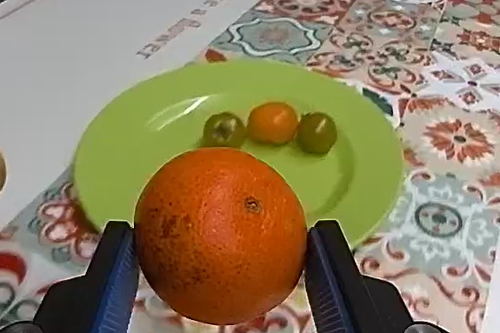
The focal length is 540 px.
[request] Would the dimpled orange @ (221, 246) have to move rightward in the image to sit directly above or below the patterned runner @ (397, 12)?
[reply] Yes.
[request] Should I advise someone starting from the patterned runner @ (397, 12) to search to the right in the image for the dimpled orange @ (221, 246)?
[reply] No.
